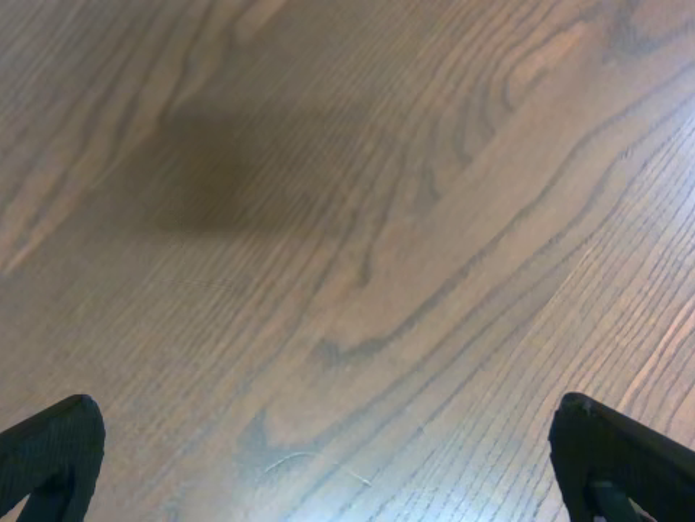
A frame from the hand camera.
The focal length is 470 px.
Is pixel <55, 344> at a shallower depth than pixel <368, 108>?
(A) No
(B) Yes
B
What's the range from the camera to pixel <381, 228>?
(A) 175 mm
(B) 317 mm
B
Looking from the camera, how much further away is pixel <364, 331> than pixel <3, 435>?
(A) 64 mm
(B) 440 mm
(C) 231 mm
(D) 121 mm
C
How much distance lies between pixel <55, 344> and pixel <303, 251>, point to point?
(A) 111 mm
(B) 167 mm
B
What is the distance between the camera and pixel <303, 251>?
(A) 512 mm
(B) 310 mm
B
